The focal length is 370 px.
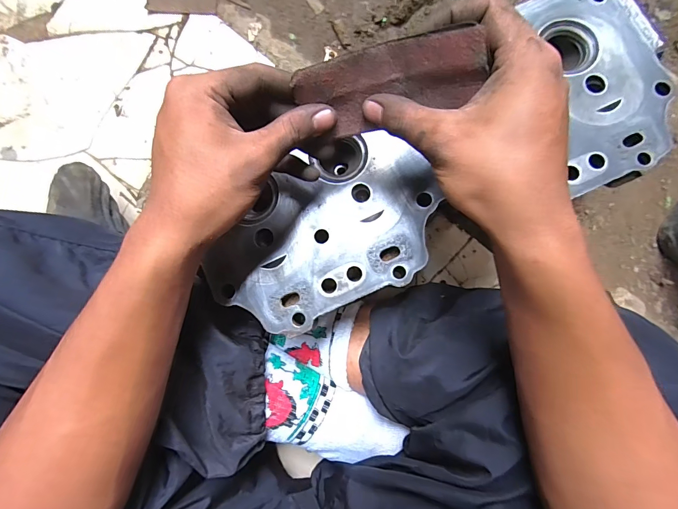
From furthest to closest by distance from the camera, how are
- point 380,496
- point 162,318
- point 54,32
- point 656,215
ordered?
point 656,215, point 54,32, point 380,496, point 162,318

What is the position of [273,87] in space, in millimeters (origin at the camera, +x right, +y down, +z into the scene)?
(-40, -103, 227)

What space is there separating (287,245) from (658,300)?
1.664ft

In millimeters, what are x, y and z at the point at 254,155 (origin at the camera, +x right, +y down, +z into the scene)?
(-49, -56, 210)

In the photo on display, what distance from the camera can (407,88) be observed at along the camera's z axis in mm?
230

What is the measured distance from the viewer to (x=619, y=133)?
0.291 meters

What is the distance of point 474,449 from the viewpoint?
0.905ft

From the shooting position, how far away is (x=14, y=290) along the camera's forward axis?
246 mm

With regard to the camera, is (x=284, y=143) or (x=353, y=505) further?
(x=353, y=505)

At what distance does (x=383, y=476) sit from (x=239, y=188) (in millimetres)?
281

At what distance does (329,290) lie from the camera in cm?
29.2

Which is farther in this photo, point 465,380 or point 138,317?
point 465,380

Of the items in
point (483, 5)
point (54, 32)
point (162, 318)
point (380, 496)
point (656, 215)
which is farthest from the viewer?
point (656, 215)

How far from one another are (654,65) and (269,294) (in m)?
0.360

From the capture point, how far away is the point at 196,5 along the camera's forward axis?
1.282ft

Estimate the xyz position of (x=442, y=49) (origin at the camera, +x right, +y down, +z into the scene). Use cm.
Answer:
(5.8, -11.4, 20.5)

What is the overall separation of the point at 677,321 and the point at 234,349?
570 millimetres

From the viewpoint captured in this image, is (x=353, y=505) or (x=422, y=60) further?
(x=353, y=505)

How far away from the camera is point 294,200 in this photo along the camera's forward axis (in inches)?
11.99

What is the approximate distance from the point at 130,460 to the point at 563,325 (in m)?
0.278

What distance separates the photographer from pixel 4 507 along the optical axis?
20.6 cm

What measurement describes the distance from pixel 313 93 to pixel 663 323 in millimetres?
552

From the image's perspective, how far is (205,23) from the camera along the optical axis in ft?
1.293
